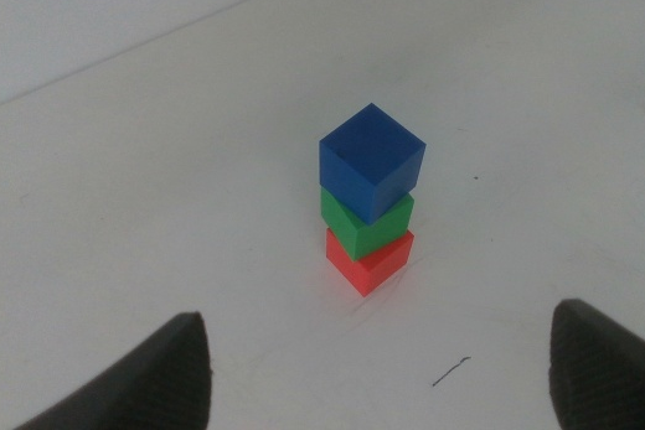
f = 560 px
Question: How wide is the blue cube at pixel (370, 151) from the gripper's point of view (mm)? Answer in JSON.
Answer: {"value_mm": 64}

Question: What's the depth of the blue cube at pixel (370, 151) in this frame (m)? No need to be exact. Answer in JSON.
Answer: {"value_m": 0.35}

